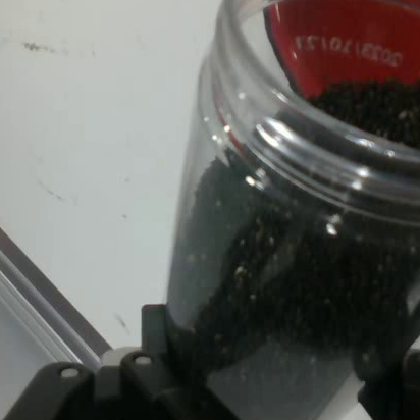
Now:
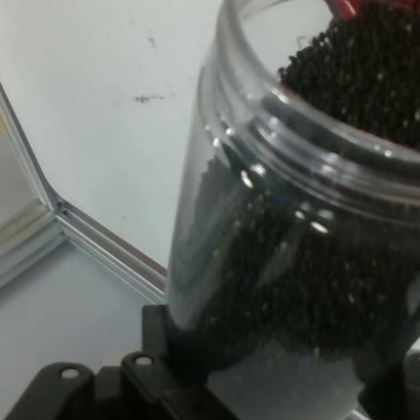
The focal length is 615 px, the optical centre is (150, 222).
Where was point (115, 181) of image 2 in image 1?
out of view
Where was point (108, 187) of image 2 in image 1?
out of view
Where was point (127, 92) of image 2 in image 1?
[19, 35]
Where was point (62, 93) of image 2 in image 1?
out of view
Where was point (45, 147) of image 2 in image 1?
out of view
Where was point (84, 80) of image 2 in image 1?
out of view
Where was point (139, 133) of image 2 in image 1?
[17, 80]
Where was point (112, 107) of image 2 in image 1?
out of view
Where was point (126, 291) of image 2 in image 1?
out of view
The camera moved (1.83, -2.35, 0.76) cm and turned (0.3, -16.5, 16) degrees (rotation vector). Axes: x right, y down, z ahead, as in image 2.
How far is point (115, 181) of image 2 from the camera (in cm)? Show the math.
Match in image 1: out of view, so can't triangulate
Depth ≈ 56.7 cm
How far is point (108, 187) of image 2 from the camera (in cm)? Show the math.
Match in image 1: out of view, so can't triangulate
Depth ≈ 59.0 cm
